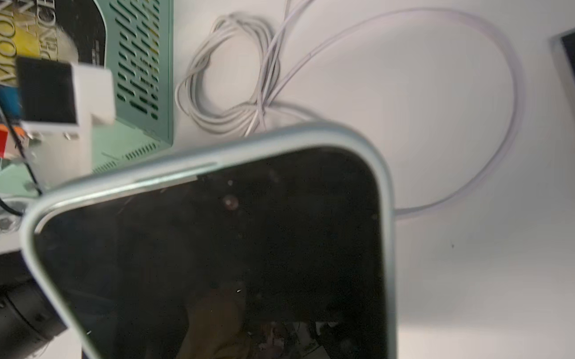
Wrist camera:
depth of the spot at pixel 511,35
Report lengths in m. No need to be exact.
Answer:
0.24 meters
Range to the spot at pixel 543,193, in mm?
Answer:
205 millimeters
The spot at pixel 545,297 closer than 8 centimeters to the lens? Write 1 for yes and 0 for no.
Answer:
0
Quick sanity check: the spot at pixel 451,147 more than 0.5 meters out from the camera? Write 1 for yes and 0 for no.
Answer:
0
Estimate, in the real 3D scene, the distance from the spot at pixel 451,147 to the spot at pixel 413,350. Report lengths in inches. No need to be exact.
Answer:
5 inches
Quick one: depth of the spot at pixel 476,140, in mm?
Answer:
230 millimeters
